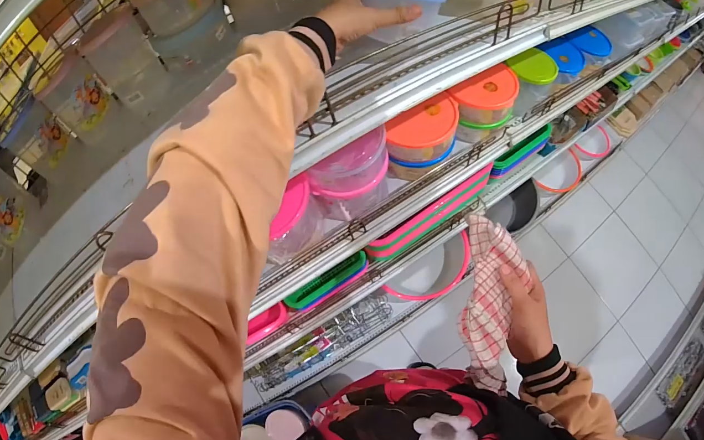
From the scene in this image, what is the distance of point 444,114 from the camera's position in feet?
1.855

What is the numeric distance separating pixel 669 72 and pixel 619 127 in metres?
0.885

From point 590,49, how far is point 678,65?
1.971 meters

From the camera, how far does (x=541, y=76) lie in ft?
1.917

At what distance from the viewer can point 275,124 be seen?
23.4 centimetres

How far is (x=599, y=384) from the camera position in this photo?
108.1cm

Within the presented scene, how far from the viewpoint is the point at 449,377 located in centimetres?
43.0

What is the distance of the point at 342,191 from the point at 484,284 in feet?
0.883

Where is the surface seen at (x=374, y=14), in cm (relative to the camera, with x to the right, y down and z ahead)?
(1.7, -20.6, 29.6)

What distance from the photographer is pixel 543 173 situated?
1.286 metres

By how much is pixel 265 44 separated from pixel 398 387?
1.134 ft

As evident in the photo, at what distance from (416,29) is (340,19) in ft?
0.349

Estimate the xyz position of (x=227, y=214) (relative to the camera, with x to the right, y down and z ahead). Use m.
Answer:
(-0.084, -0.003, 0.219)

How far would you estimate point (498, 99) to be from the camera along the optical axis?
22.69 inches

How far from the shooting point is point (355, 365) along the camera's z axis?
132.6cm

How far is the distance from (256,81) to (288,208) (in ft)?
0.985

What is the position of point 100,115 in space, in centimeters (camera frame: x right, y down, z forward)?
(-41.4, -15.9, 41.8)

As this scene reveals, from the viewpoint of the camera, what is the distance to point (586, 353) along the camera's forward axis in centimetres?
116.5
